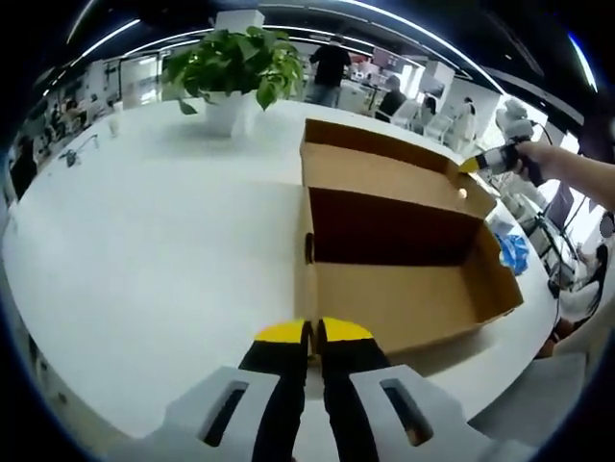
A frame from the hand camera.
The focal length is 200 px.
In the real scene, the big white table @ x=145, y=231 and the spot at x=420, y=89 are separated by 394.1 cm, point to point.
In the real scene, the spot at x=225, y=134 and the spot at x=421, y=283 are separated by 53.5 cm, point to point.
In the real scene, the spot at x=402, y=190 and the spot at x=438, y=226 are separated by 6.9 cm, point to point.
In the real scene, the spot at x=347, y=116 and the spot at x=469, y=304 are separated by 86.6 cm, point to point.
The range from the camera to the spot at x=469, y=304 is 21.5 cm.
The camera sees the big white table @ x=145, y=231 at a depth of 21.6 cm.
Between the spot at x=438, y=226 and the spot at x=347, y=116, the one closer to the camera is the spot at x=438, y=226.
